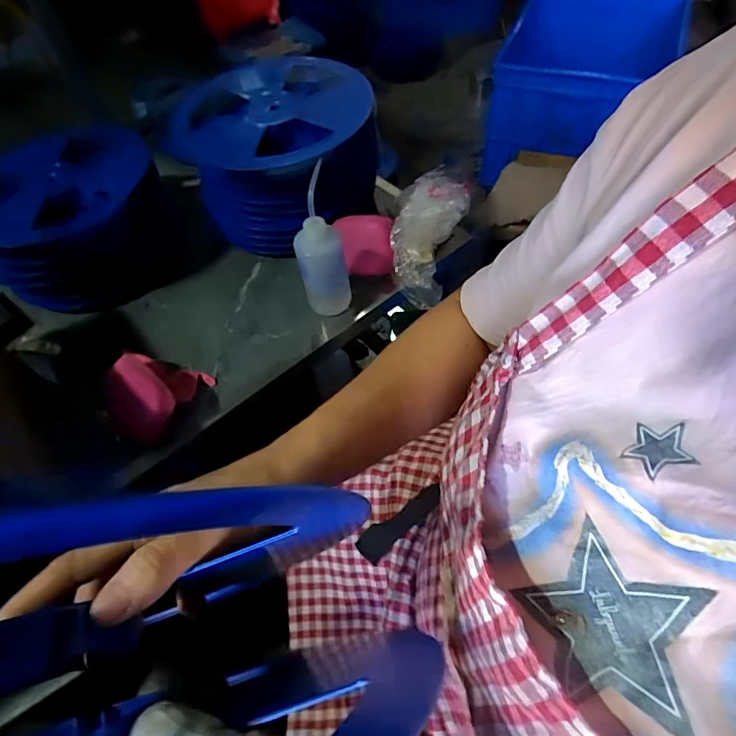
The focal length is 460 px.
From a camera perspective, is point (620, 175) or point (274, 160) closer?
point (620, 175)

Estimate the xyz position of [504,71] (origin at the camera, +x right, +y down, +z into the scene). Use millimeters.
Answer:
(385, -832, 1290)

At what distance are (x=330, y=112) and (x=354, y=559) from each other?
0.663 meters

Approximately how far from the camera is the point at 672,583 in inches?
6.81

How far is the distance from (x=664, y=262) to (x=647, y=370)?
44 mm

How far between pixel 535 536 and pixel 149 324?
0.794 meters

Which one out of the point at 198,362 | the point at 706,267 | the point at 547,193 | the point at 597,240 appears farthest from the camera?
the point at 547,193

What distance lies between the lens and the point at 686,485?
16.3 centimetres

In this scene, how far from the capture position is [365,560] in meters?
0.511

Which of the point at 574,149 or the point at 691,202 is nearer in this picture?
the point at 691,202

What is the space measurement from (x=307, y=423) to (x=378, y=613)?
251 mm

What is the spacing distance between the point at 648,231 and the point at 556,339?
59 millimetres

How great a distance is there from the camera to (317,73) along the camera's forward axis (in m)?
0.808

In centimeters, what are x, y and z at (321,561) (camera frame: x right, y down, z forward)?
(-5.4, 22.5, 53.5)

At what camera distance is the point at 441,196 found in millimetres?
787

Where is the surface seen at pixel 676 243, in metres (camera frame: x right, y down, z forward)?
(0.123, -0.050, 0.182)

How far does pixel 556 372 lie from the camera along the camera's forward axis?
0.227 metres

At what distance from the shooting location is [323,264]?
65.9cm

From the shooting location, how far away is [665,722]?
0.156 meters

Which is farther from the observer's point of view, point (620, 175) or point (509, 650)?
point (620, 175)

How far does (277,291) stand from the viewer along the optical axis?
79.5cm

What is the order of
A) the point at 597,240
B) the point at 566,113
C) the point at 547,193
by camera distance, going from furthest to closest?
the point at 566,113 → the point at 547,193 → the point at 597,240

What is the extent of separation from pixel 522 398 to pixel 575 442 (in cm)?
3.6
